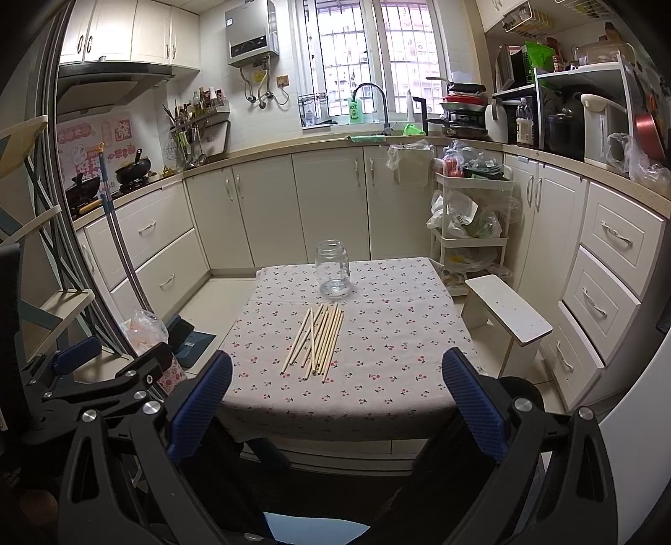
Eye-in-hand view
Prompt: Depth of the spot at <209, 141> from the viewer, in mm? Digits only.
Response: 1611

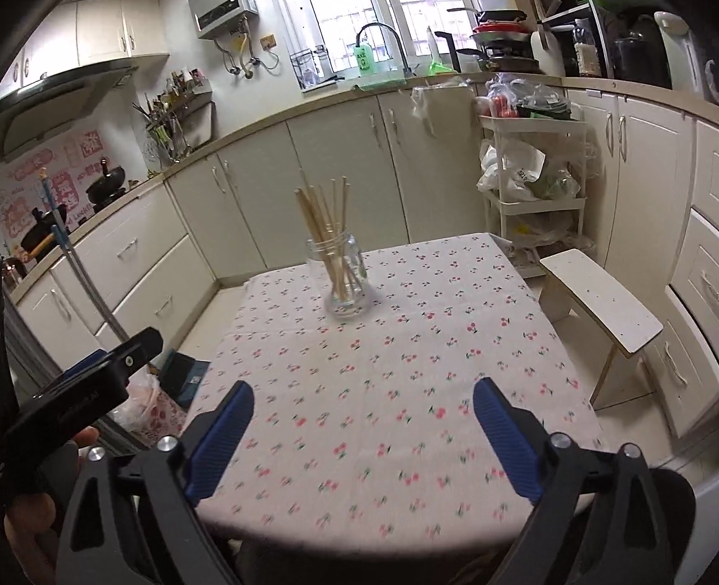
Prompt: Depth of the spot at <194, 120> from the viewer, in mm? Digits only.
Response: 1371

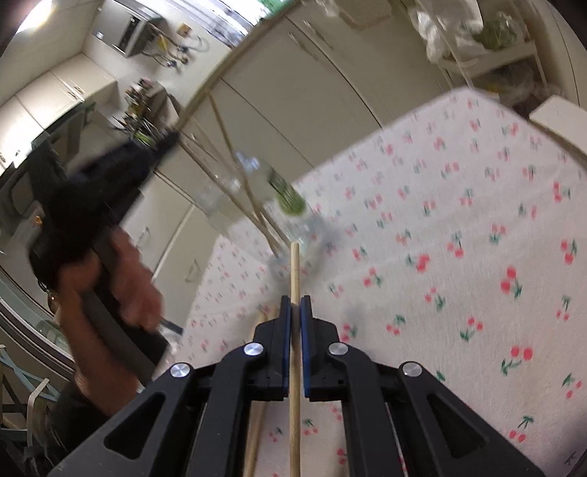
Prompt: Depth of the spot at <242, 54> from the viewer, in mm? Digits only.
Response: 693

